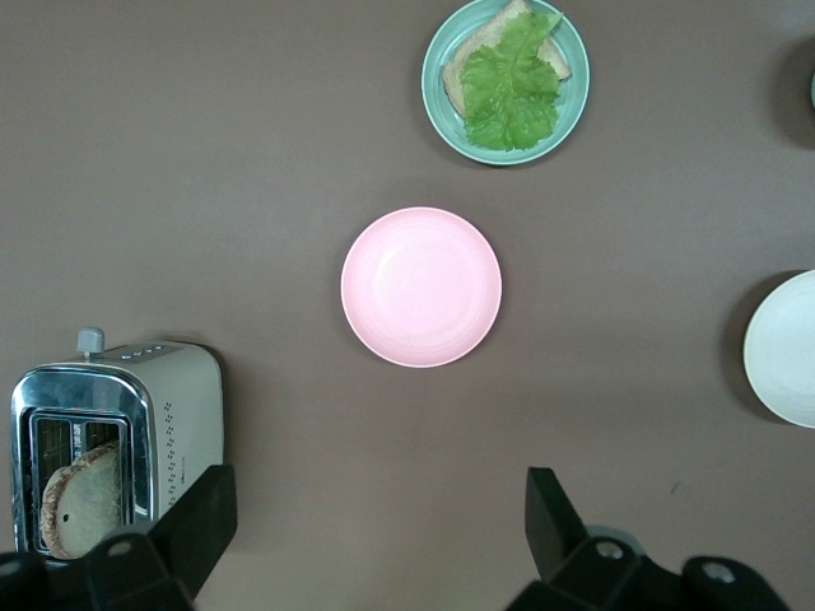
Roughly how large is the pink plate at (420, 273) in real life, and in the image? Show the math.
Actual size: about 20.0 cm
Edges: (341, 287), (501, 287)
Size in pixels = 501 - 341 = 160 px
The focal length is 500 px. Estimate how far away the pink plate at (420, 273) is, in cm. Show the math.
Distance = focal length * actual size / size in pixels = 500 * 20.0 / 160 = 62.5 cm
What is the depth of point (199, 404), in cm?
59.1
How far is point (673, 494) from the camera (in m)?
0.64
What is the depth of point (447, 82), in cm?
59.5
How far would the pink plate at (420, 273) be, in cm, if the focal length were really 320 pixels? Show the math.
Distance = focal length * actual size / size in pixels = 320 * 20.0 / 160 = 40.0 cm
